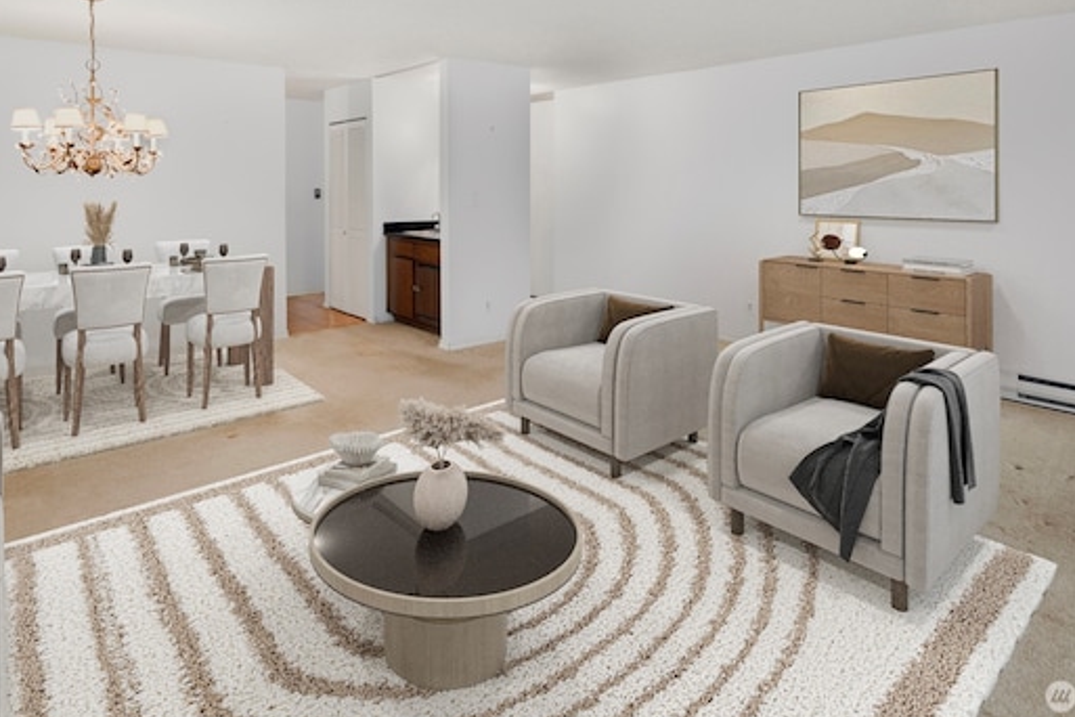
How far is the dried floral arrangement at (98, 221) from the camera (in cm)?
487.9
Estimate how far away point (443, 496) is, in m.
2.145
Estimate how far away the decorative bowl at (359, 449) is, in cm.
270.5
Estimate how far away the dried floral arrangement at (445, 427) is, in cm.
235.4
